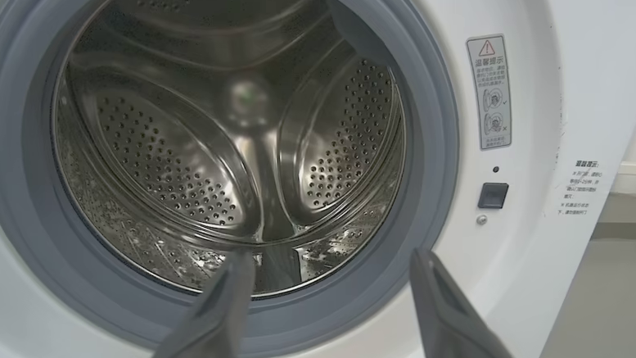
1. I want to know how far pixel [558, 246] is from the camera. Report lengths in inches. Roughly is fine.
about 12 inches
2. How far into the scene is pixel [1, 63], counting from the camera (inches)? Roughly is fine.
about 9 inches
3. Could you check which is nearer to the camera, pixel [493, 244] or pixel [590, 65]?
pixel [590, 65]
